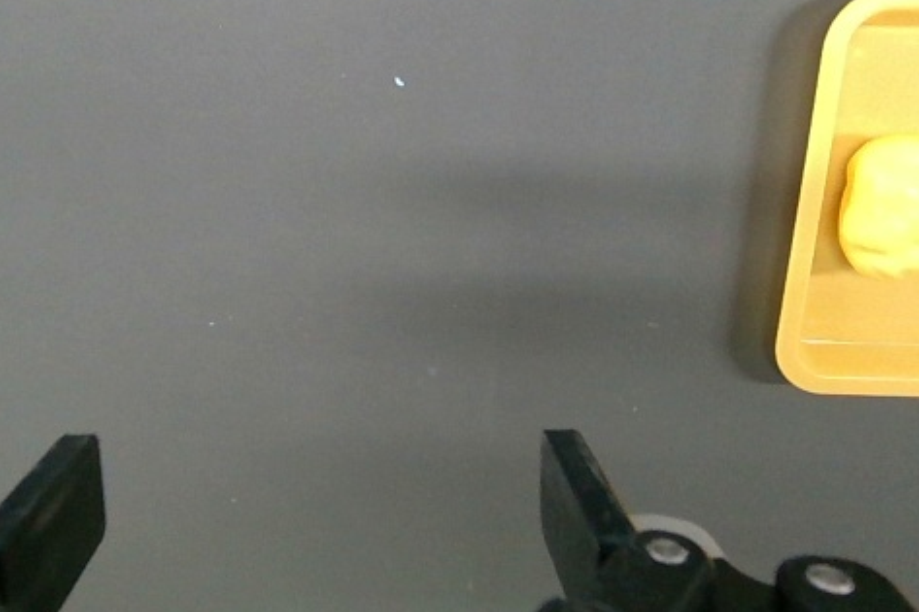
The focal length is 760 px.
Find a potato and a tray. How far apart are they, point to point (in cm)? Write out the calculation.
Potato: pixel (900, 206), depth ≈ 44.4 cm
Tray: pixel (828, 170), depth ≈ 48.6 cm
Gap in the image plane ≈ 2.9 cm
Depth gap = 48.6 - 44.4 = 4.2 cm
Straight-line distance = √(gap in the image plane² + depth gap²) = √(2.9² + 4.2²) = 5.1 cm
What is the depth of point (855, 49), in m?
0.466
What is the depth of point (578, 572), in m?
0.123
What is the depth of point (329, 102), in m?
0.490
